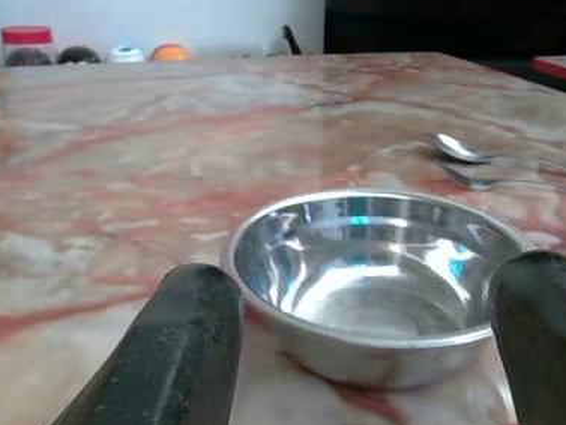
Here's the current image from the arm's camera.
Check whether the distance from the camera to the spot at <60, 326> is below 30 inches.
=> Yes
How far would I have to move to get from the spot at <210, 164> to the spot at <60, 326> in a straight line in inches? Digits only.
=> 9.8
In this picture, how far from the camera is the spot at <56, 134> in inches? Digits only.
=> 24.8
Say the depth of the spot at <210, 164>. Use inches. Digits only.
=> 21.2
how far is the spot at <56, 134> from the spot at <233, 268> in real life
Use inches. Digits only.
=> 16.6
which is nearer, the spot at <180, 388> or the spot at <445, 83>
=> spot at <180, 388>
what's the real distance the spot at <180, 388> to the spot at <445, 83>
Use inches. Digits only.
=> 33.6
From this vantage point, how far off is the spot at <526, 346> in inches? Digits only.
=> 3.4
